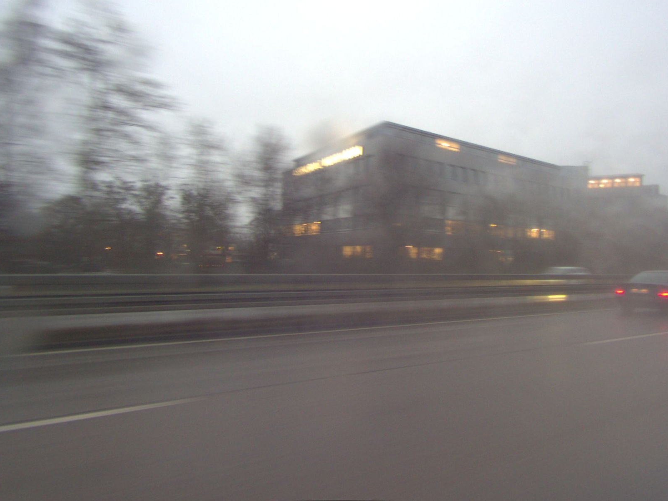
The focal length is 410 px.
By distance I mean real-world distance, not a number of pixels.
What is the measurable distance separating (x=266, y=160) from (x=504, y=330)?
24.6m

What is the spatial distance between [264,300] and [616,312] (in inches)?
396

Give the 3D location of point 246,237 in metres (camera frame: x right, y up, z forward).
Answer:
(-5.80, 0.81, 27.71)

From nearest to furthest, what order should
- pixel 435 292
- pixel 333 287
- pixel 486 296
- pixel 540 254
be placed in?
1. pixel 333 287
2. pixel 435 292
3. pixel 486 296
4. pixel 540 254

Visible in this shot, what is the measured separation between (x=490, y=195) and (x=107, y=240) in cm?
3441

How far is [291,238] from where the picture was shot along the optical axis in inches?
1169

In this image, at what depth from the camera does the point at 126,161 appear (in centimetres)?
3415

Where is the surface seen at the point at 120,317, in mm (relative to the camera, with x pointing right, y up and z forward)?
(-4611, -1398, 9004)

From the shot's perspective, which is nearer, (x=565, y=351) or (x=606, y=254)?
(x=565, y=351)

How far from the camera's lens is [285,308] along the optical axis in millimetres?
10019

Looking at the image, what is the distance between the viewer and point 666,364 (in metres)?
5.95

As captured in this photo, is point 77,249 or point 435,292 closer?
point 435,292

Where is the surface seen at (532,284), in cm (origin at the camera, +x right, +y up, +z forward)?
(686, -114, 1403)

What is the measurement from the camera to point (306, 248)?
2907cm

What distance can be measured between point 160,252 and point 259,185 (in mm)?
8888

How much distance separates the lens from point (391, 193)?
33.4m

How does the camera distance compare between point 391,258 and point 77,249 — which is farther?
point 391,258

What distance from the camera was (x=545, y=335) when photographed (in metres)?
8.31

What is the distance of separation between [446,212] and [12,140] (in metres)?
51.7

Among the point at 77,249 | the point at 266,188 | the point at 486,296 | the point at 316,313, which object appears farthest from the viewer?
the point at 266,188

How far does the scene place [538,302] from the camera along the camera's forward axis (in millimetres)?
14592

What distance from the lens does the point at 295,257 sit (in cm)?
2907

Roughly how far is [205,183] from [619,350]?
28535 millimetres
